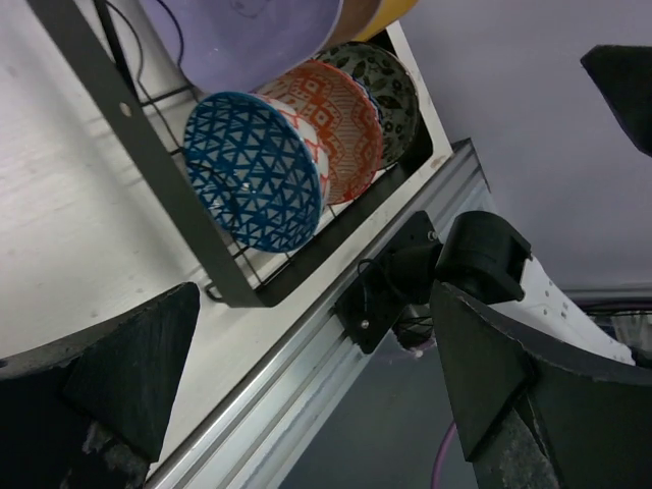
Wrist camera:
Which of the spot at (418, 26) and the spot at (156, 215) is at the greater distance from the camera? Tell me briefly. Answer: The farther one is the spot at (418, 26).
depth of the spot at (144, 331)
(in centimeters) Tell me briefly. Answer: About 10.5 centimetres from the camera.
How far does the spot at (319, 468) lie from the point of view of this shot (centimeters)? Tell me briefly. Answer: I'd say 36.6 centimetres.
Give the depth of the spot at (235, 218) relative to the camera. (in centimeters) Tell me briefly. Answer: That's 30.2 centimetres.
What is the Euclidean distance between the spot at (46, 413) and the spot at (235, 218) (centimeters)? Tell me briefly. Answer: 24.1 centimetres
I'd like the distance from the camera to the spot at (46, 413). (in centimeters) Tell me briefly. Answer: The camera is 6.8 centimetres from the spot at (46, 413).
So how far is the spot at (418, 26) from the spot at (572, 467) (centimeters)? Tell me briefly. Answer: ~62.2 centimetres
Give me the direct distance from the spot at (144, 331) to the spot at (319, 468). (in centimeters) Tell me briefly. Answer: Approximately 32.0 centimetres.
